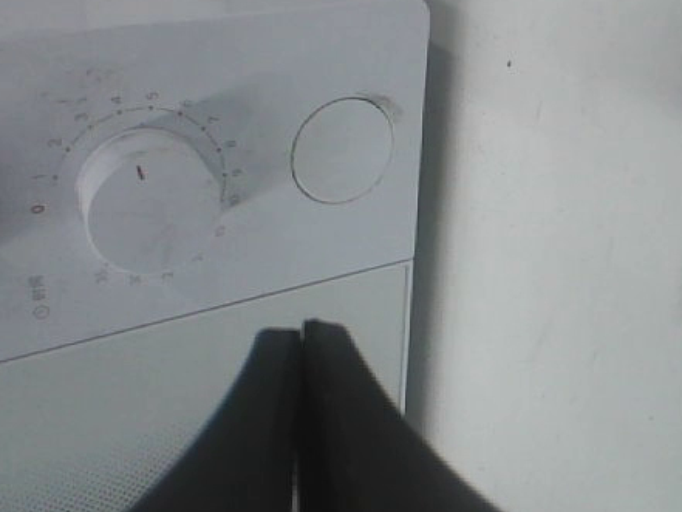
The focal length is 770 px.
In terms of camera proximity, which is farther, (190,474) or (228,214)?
(228,214)

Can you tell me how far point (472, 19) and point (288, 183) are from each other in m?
0.08

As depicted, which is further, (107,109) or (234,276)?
(234,276)

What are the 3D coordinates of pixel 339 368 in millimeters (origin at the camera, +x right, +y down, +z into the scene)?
(0, 14, 101)

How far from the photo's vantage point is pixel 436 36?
262 millimetres

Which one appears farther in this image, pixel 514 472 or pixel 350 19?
pixel 514 472

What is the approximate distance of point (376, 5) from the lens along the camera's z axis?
222mm

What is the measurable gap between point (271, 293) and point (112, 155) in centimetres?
7.7

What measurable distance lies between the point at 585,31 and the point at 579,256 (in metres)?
0.06

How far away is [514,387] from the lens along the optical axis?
10.45 inches

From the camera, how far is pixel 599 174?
207mm

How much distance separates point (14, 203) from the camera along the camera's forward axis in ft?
0.66

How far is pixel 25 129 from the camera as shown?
0.19 m

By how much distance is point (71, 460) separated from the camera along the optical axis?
250mm

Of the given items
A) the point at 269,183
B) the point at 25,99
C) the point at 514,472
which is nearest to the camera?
the point at 25,99

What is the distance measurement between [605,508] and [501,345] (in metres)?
0.06

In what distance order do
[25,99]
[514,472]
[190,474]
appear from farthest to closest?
[514,472] → [25,99] → [190,474]

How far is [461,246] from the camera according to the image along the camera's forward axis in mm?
277

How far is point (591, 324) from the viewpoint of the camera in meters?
0.22

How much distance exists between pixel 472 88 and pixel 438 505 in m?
0.20

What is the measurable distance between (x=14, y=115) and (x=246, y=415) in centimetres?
13.4

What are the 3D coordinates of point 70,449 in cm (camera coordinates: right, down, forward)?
(-8.6, 6.1, 24.8)

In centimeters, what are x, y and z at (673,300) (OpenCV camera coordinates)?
(8.0, 1.0, 19.4)
